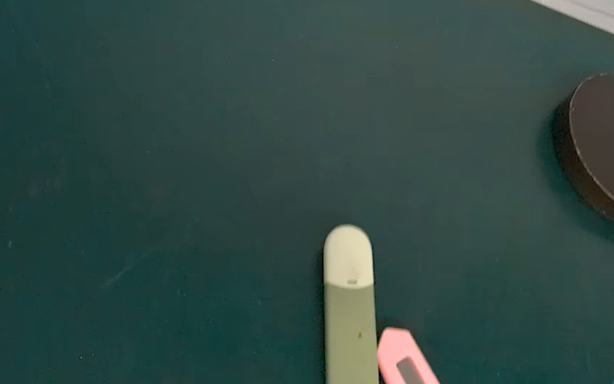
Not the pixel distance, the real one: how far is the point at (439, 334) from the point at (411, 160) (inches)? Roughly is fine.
Approximately 4 inches.

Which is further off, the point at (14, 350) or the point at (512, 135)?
The point at (512, 135).

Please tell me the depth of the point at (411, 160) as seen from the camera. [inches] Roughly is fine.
Approximately 13 inches.

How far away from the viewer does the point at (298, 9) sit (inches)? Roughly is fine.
Approximately 14 inches.

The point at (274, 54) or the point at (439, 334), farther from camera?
The point at (274, 54).

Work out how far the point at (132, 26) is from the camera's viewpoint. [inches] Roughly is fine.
Approximately 13 inches.

